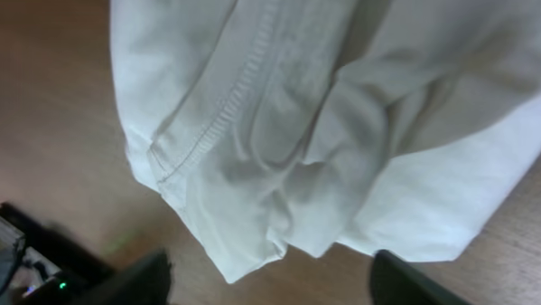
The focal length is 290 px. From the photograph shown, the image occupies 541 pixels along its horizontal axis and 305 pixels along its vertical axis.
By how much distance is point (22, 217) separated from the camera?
0.428 metres

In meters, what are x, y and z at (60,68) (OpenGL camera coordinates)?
(-0.186, 0.075, -0.259)

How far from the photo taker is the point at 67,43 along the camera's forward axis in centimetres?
24.3

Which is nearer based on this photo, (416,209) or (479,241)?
(416,209)

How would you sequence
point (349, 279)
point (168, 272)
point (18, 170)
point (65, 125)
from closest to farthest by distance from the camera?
1. point (168, 272)
2. point (349, 279)
3. point (65, 125)
4. point (18, 170)

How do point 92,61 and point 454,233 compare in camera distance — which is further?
point 92,61

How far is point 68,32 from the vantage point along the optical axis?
0.778 feet

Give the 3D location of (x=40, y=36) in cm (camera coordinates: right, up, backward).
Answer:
(-20.3, 10.2, -25.6)

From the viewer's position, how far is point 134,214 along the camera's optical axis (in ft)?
0.940

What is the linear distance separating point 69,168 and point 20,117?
0.085 meters

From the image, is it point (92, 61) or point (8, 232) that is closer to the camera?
point (92, 61)

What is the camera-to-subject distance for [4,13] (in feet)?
0.876

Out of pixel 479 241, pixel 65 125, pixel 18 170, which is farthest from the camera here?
pixel 18 170

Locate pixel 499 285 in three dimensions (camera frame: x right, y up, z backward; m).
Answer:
(0.121, -0.070, -0.153)

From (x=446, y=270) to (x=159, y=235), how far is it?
23.6cm

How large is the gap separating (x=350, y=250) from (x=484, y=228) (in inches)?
2.90

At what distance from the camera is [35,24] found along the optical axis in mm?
253

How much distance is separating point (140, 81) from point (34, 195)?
35.6cm

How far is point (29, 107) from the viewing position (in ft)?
1.008

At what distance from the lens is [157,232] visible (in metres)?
0.278

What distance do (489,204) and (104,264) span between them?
39.7cm

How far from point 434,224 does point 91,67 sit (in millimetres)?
266

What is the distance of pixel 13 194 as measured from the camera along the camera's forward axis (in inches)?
16.18
